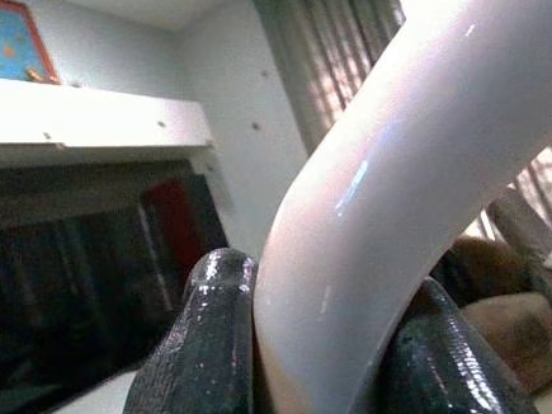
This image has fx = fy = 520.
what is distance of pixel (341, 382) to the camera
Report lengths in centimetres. Estimated at 6.6 centimetres.
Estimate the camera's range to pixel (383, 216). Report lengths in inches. Its depth is about 2.5 inches.
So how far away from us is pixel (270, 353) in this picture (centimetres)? 6.8 centimetres or so.
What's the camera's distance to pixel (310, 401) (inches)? I'd say 2.6 inches.
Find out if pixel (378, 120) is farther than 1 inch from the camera Yes.
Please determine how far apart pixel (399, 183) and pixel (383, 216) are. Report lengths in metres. Somewhere around 0.004 metres.
